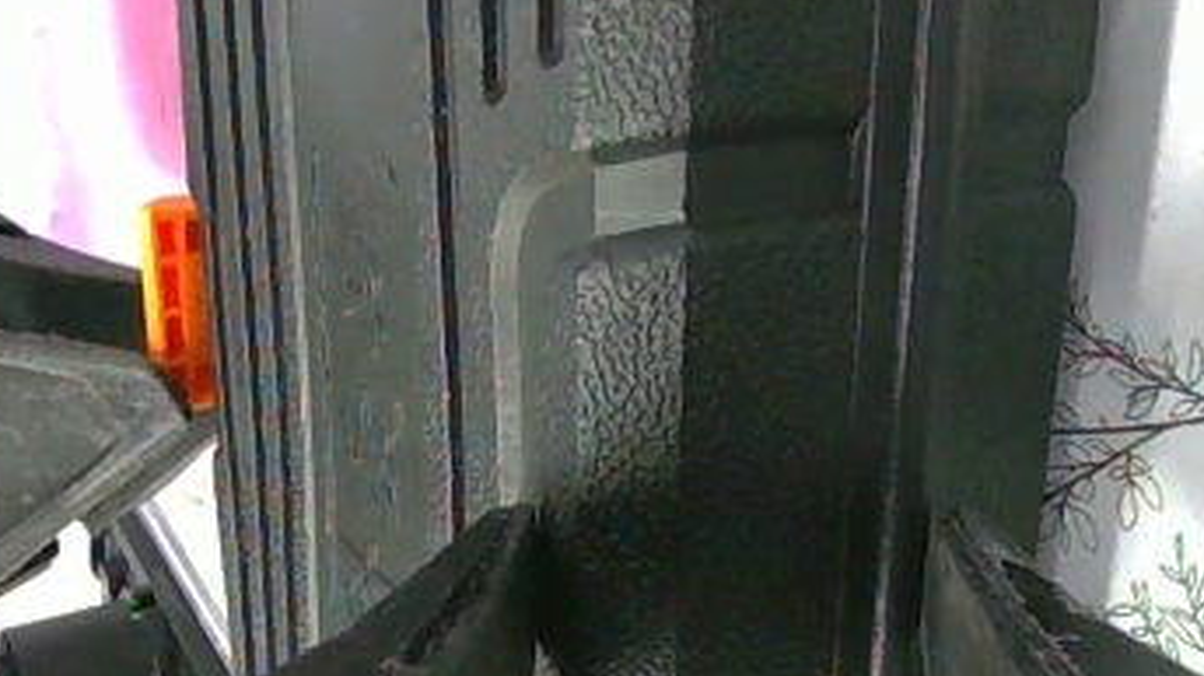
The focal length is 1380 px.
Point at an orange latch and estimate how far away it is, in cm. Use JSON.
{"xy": [176, 292], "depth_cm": 24.1}
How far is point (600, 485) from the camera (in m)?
0.130
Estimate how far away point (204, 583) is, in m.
0.554
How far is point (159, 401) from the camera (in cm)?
23.7
